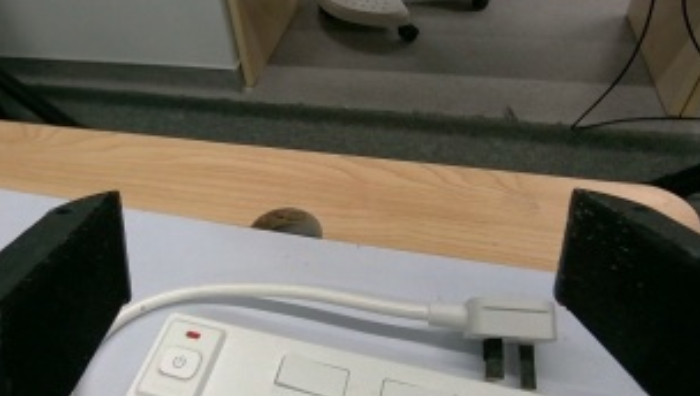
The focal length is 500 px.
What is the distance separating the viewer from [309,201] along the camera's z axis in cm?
35.4

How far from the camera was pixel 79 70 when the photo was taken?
5.223 ft

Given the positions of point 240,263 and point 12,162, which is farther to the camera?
point 12,162

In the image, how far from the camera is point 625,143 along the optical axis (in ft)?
4.373

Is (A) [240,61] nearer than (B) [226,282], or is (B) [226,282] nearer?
(B) [226,282]

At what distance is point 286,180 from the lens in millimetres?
370

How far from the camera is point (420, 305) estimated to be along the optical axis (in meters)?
0.244

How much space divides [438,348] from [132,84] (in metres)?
1.627

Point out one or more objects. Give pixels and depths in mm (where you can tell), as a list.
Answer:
- cord (295, 295)
- plug (507, 323): 223 mm

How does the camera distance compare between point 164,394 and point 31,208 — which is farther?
point 31,208

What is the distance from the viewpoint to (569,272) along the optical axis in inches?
3.95

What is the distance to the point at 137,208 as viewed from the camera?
35.4 cm

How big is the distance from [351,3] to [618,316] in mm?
1756

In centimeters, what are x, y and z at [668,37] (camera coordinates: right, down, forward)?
(85.3, -43.3, 142.1)

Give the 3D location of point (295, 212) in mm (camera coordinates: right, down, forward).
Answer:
(-38, 10, 347)

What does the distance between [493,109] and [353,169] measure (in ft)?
3.824

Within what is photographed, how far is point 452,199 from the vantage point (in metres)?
0.352
